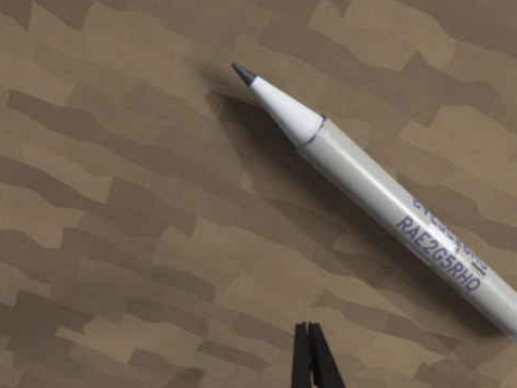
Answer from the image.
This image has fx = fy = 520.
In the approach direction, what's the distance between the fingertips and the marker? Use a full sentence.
To be level with the marker, the gripper must still advance 0.9 cm.
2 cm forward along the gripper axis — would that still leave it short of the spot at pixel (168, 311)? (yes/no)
Yes.
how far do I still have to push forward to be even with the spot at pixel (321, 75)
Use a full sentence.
Projected onto the approach axis, the distance from the fingertips to the spot at pixel (321, 75) comes to 1.2 cm.
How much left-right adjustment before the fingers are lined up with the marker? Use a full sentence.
Measured left/right from the fingertips, the marker sits 2.8 cm right.
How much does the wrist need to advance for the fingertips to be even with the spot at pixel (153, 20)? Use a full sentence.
The remaining forward travel before the fingers are even with the spot at pixel (153, 20) is 1.0 cm.
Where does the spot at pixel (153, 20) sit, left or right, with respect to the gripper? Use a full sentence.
To center on the spot at pixel (153, 20), the arm must translate left.
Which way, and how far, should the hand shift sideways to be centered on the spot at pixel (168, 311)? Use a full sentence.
The lateral shift required before the jaws line up with the spot at pixel (168, 311) is 4.6 cm left.
